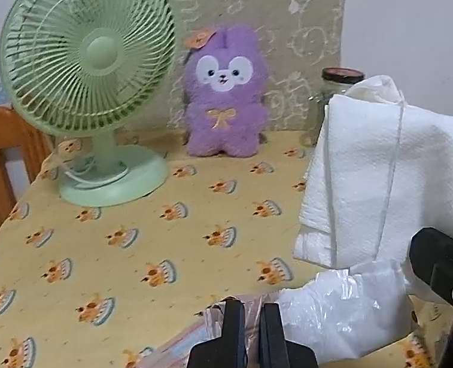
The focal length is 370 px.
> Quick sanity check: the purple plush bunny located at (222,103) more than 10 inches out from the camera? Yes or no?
yes
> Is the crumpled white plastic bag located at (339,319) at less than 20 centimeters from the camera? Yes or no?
yes
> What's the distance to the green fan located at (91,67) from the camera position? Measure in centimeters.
about 35.6 centimeters
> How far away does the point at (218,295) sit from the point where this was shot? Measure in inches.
about 13.2 inches
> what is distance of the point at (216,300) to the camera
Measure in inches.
about 13.0 inches
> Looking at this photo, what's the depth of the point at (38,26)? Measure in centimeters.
about 32.0 centimeters
